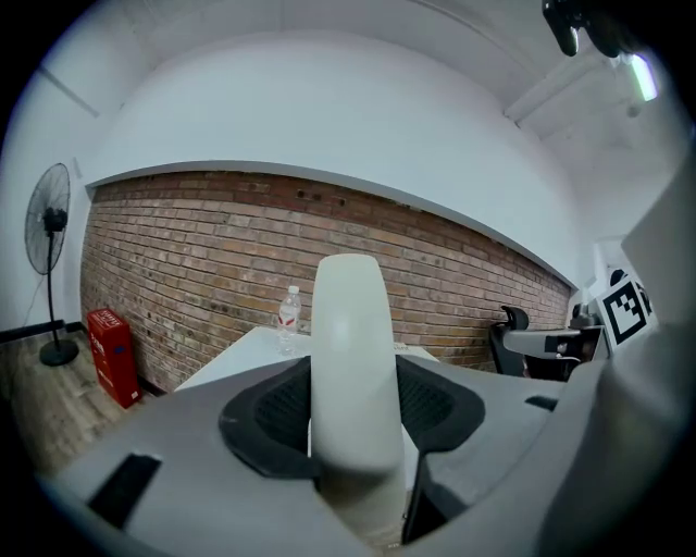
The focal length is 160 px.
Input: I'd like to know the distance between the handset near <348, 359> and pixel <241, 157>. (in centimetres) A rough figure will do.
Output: Roughly 84 cm in a straight line.
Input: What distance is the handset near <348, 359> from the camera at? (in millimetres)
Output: Roughly 76 mm from the viewpoint.
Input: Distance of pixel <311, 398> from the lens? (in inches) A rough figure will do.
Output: It's about 3 in away.
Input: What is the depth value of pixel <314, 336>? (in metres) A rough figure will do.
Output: Maybe 0.09 m.
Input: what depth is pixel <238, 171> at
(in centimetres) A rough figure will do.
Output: 65 cm.
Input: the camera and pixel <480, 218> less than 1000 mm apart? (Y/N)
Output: Y
